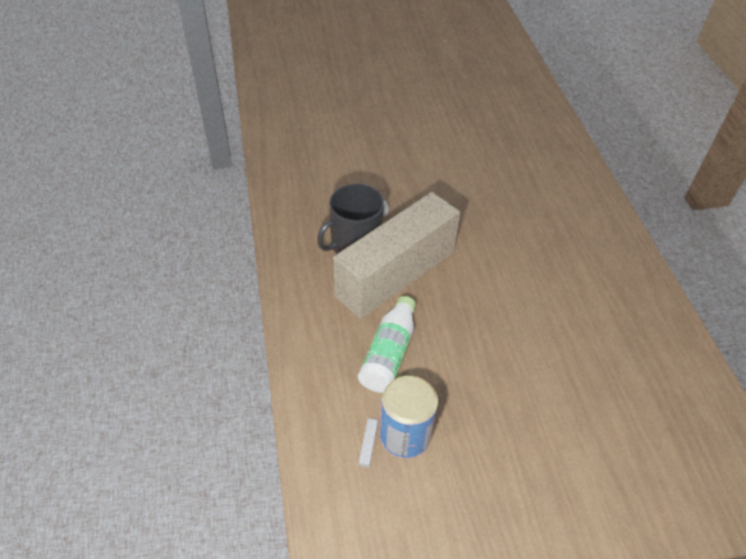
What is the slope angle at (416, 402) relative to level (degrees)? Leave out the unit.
0
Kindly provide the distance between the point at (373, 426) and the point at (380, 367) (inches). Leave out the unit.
3
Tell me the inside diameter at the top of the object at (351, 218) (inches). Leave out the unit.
3
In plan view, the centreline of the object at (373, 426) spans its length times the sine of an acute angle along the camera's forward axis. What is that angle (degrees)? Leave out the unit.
80
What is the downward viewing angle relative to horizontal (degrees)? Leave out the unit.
50
